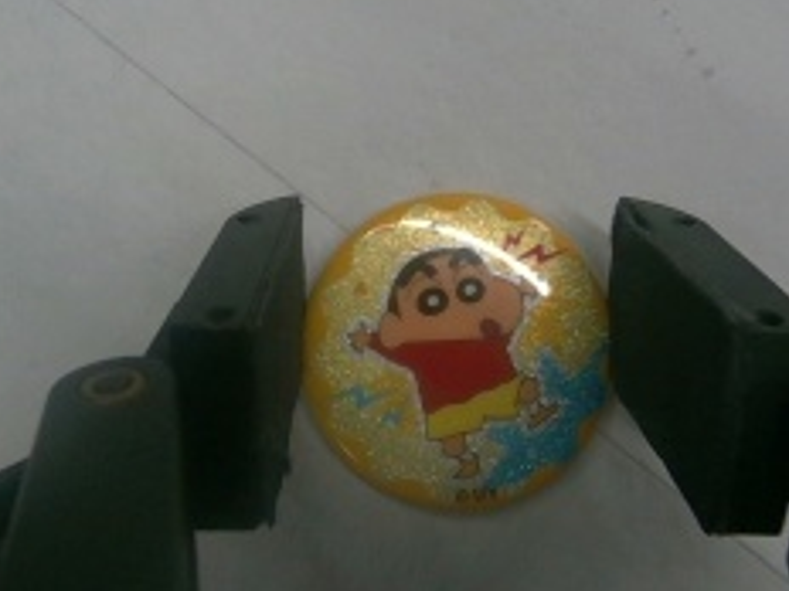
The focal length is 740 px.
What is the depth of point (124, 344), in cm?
11.1
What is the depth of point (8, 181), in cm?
11.5
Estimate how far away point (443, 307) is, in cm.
8.8
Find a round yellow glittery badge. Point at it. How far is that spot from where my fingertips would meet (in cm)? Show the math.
Where the fingertips would meet: at (451, 259), depth ≈ 11.2 cm
Round yellow glittery badge: at (457, 331), depth ≈ 8.8 cm
Forward = object depth − fingertip depth = 8.8 − 11.2 = -2.4 cm
Right of the fingertips ≈ -0.1 cm
Down from the fingertips ≈ 0.7 cm
Total distance = √(forward² + right² + down²) = √((-2.4)² + (-0.1)² + 0.7²) = 2.5 cm
